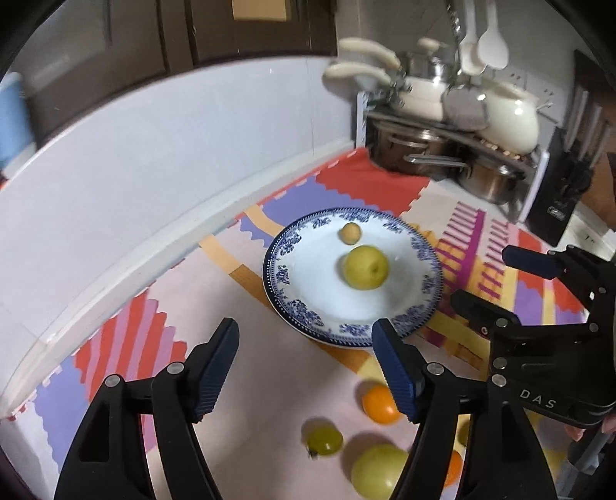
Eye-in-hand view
### Is pixel [223, 169] or is pixel [172, 302] the farther one from the camera? Reply in plain English.
Comparing how far pixel [223, 169] and pixel [172, 302] are from the camera, the farther is pixel [223, 169].

### From the camera, how far is pixel [246, 224]? Reply in plain English.
From the look of it, pixel [246, 224] is 35.4 centimeters from the camera.

### Which is nearer in depth, pixel [370, 314] or pixel [167, 220]? Reply in plain English.
Of the two, pixel [370, 314] and pixel [167, 220], the one nearest the camera is pixel [370, 314].

